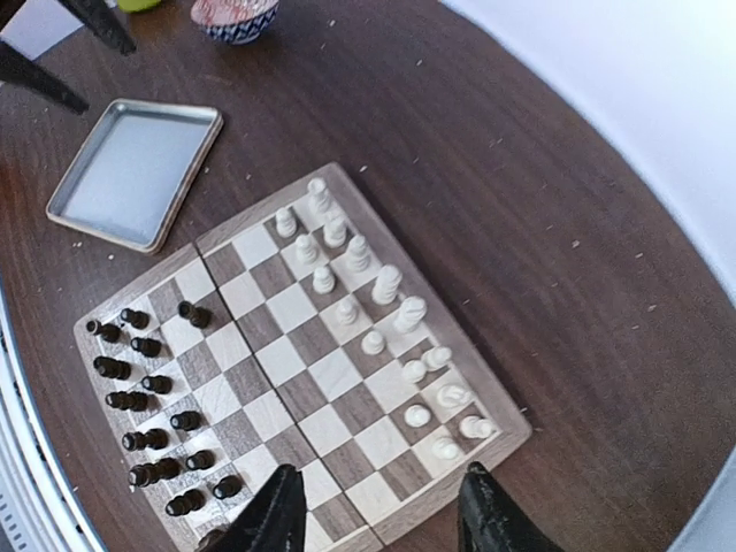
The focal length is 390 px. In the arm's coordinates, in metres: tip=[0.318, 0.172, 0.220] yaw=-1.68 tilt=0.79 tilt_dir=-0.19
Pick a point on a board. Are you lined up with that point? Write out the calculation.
Board: at (282, 382)
Going straight down, the gripper lands at: (360, 441)
Gap right in the image ≈ -0.057 m
Gap up in the image ≈ 0.044 m
Image right, in the arm's axes = (cos(yaw), sin(yaw)) = (cos(-1.68), sin(-1.68)) = (-0.109, -0.994)
Image up, in the arm's axes = (-sin(yaw), cos(yaw)) = (0.994, -0.109)
Move = gap right × image right + gap up × image up = -0.057 × (-0.109, -0.994) + 0.044 × (0.994, -0.109) = (0.050, 0.052) m
Goal = tip + move = (0.318, 0.172) + (0.050, 0.052) = (0.368, 0.224) m
Distance to move = √(0.050² + 0.052²) = 0.072 m
Lined up (within 0.02 m)? 0.072 ≥ 0.02, so no
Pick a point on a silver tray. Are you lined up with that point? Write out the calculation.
Silver tray: at (121, 192)
Going straight down, the gripper lands at: (360, 441)
Gap right in the image ≈ -0.252 m
Gap up in the image ≈ 0.228 m
Image right, in the arm's axes = (cos(yaw), sin(yaw)) = (cos(-1.68), sin(-1.68)) = (-0.109, -0.994)
Image up, in the arm's axes = (-sin(yaw), cos(yaw)) = (0.994, -0.109)
Move = gap right × image right + gap up × image up = -0.252 × (-0.109, -0.994) + 0.228 × (0.994, -0.109) = (0.254, 0.226) m
Goal = tip + move = (0.318, 0.172) + (0.254, 0.226) = (0.572, 0.398) m
Distance to move = √(0.254² + 0.226²) = 0.340 m
Lined up (within 0.02 m)? 0.340 ≥ 0.02, so no
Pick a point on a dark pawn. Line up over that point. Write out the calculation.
Dark pawn: at (198, 315)
Going straight down, the gripper lands at: (360, 441)
Gap right in the image ≈ -0.125 m
Gap up in the image ≈ 0.091 m
Image right, in the arm's axes = (cos(yaw), sin(yaw)) = (cos(-1.68), sin(-1.68)) = (-0.109, -0.994)
Image up, in the arm's axes = (-sin(yaw), cos(yaw)) = (0.994, -0.109)
Move = gap right × image right + gap up × image up = -0.125 × (-0.109, -0.994) + 0.091 × (0.994, -0.109) = (0.104, 0.114) m
Goal = tip + move = (0.318, 0.172) + (0.104, 0.114) = (0.422, 0.286) m
Distance to move = √(0.104² + 0.114²) = 0.154 m
Lined up to begin with (within 0.02 m)? 0.154 ≥ 0.02, so no
